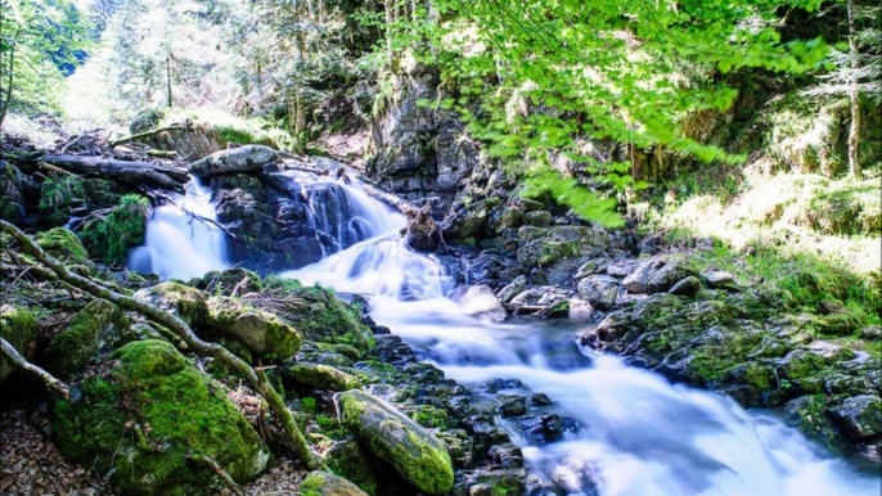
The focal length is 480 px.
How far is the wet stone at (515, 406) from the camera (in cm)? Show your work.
Edge pixels: (499, 406), (527, 406)
Actual size ≈ 30.8 cm
Apparent size = 527 - 499 = 28 px
Depth = focal length · actual size / apparent size = 480 · 30.8 / 28 = 528.0 cm
